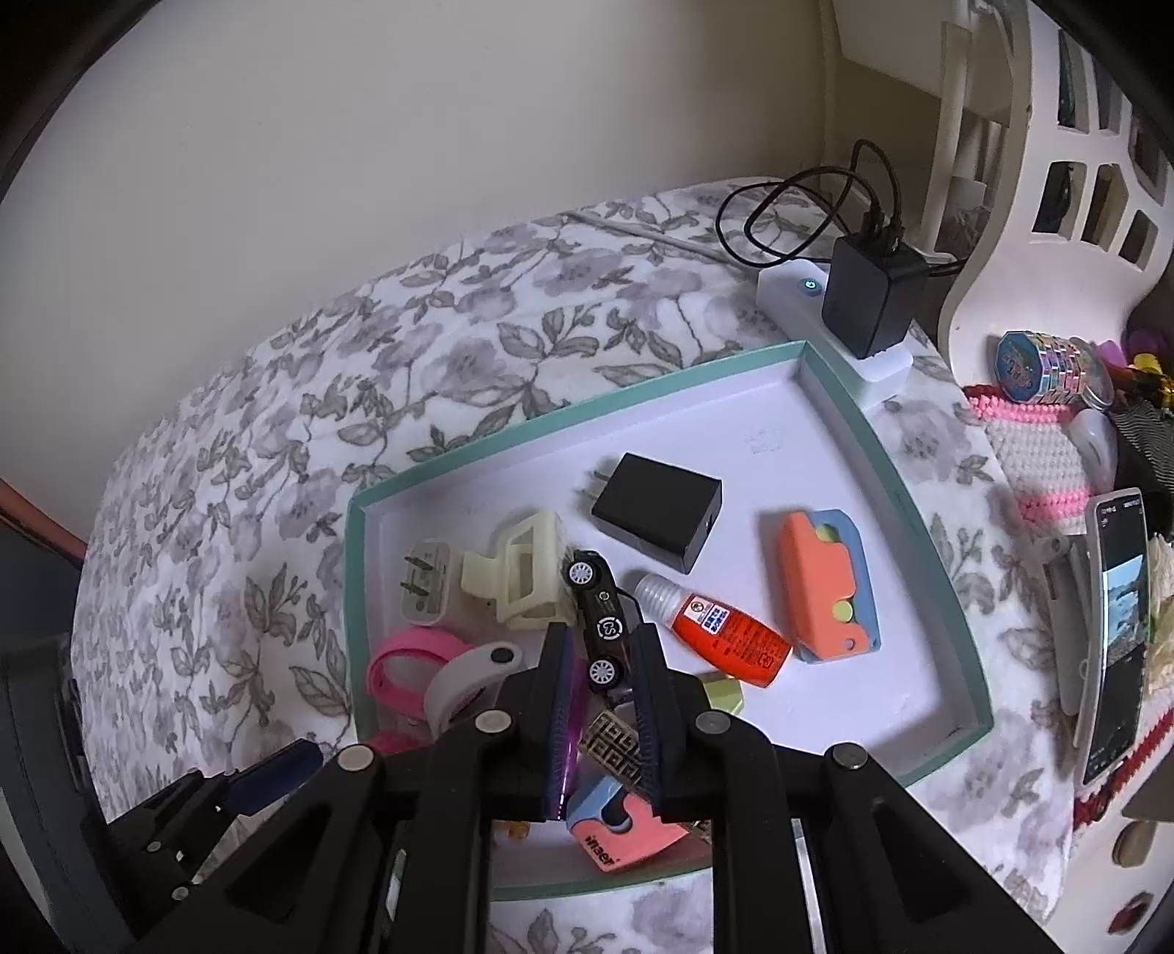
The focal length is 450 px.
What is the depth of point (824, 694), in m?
0.178
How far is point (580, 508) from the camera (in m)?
0.242
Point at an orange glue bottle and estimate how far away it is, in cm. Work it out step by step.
Position in the image: (727, 637)
Opposite edges: (695, 650), (722, 603)
Apparent span = √((722 - 695)² + (650 - 603)²) = 54 px
True span ≈ 2.3 cm
Depth = focal length · true span / apparent span = 450 · 2.3 / 54 = 19.2 cm
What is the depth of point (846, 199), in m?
0.333
